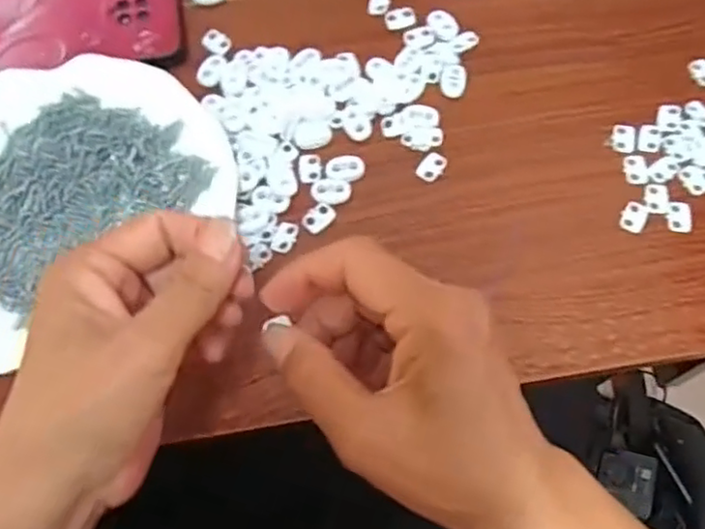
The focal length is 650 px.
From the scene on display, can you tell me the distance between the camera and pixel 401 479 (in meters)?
0.218

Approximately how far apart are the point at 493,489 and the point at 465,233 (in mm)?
183

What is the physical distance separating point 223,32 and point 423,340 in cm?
30.2

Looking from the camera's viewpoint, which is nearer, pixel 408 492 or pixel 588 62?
pixel 408 492

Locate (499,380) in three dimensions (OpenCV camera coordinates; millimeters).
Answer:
(52, 41, 225)

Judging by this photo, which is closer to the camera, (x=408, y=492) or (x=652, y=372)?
(x=408, y=492)

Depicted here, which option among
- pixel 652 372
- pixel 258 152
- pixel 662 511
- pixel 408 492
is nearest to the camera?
pixel 408 492

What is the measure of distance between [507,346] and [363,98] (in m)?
0.176

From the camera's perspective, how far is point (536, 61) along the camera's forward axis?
1.378 feet

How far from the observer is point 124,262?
0.839ft

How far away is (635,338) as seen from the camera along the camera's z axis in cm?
34.8

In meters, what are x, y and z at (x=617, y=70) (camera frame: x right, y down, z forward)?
(0.166, -0.120, 0.416)

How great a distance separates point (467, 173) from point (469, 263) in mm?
59

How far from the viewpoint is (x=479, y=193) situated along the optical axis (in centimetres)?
38.5

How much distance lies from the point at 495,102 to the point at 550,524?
0.880 feet

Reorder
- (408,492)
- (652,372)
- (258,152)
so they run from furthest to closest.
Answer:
(652,372) > (258,152) > (408,492)

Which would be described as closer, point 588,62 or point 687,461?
point 588,62

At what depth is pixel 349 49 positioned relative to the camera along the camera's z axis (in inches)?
16.92

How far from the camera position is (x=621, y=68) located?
416 millimetres

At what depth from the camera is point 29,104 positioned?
40.1 centimetres

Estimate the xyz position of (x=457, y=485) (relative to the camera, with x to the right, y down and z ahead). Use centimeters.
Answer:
(3.7, 7.7, 21.8)

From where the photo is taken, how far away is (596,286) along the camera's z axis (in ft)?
1.187

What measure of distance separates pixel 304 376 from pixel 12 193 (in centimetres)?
23.9
